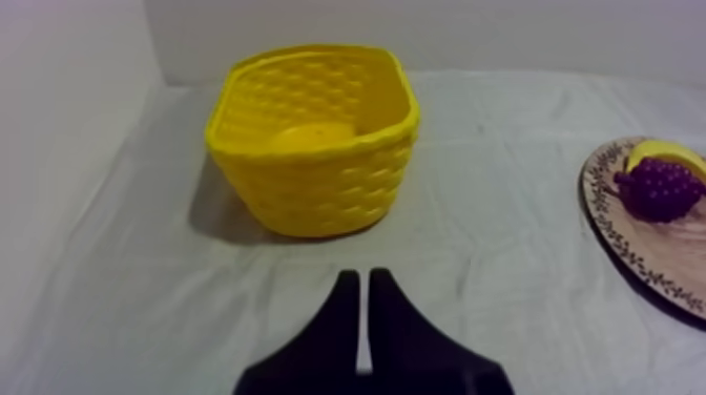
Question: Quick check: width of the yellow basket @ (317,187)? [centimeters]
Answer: My estimate is 17.4 cm.

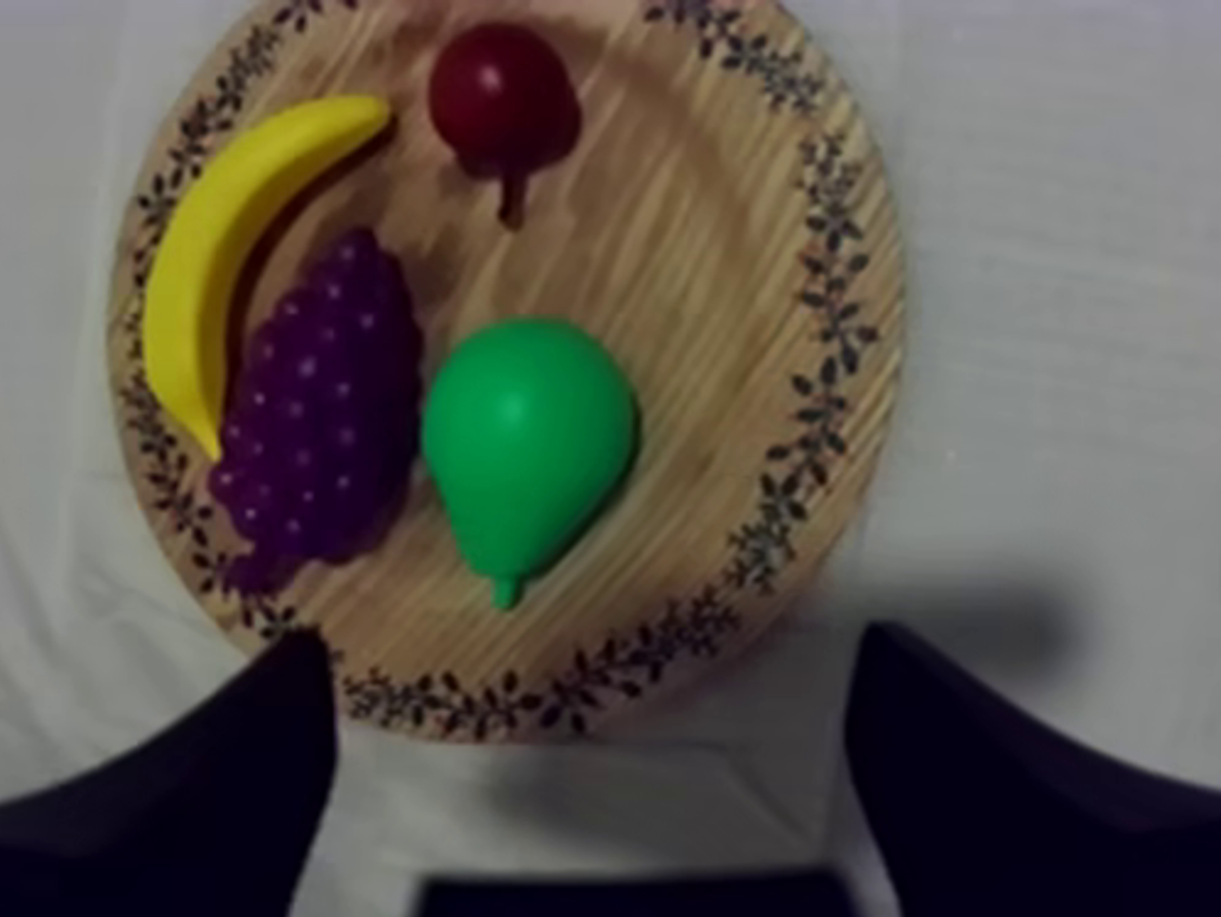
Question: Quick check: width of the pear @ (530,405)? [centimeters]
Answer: My estimate is 7.2 cm.

